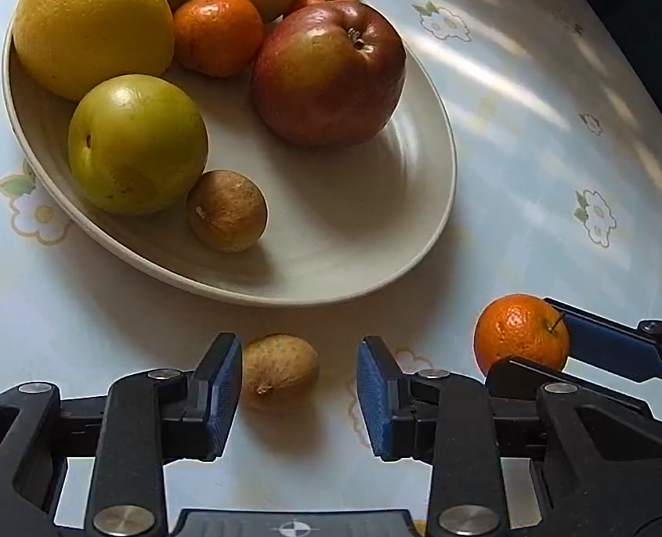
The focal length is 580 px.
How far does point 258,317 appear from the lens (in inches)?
8.27

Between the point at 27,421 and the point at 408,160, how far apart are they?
0.217m

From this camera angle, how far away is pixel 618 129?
42.5 centimetres

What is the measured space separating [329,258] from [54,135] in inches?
4.45

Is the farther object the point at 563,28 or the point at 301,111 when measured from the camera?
the point at 563,28

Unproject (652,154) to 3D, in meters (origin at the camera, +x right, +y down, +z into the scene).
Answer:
(0.276, -0.091, 0.441)

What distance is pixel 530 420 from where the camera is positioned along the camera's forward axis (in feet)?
0.321

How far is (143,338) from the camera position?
18.6cm

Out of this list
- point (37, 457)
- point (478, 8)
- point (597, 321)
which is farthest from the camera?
point (478, 8)

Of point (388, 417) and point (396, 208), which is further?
point (396, 208)

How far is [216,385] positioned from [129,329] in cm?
8.1

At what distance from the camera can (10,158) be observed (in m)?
0.187

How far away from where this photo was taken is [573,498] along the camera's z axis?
64mm

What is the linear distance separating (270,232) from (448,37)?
219 millimetres

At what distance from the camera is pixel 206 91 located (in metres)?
0.237

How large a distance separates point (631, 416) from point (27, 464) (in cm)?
9.6

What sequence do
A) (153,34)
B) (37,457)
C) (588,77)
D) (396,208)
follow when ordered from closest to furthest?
(37,457) → (153,34) → (396,208) → (588,77)

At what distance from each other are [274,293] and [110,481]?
138 mm

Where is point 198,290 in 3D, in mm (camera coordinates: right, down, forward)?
(-40, 7, 176)

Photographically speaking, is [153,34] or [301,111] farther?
[301,111]

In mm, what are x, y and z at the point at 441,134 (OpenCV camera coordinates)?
(52, -62, 267)

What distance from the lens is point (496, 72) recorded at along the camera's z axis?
36.9 centimetres

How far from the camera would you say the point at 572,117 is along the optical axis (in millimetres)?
395
